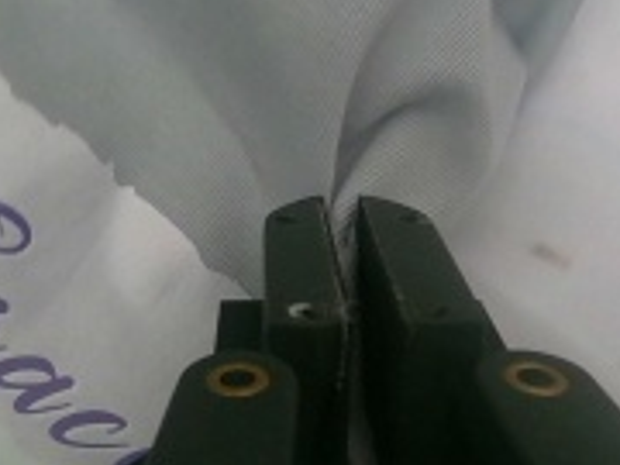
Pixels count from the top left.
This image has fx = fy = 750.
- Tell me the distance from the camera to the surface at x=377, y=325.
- ~8.7 cm.
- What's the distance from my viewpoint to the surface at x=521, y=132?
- ~14.7 cm.
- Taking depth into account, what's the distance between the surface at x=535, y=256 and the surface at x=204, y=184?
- ~6.1 cm.
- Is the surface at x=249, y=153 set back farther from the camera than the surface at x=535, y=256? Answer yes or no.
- No.
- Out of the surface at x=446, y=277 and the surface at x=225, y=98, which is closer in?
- The surface at x=446, y=277.
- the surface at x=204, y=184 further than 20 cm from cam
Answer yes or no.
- No.
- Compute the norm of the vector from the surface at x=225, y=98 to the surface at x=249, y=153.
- ~0.9 cm.
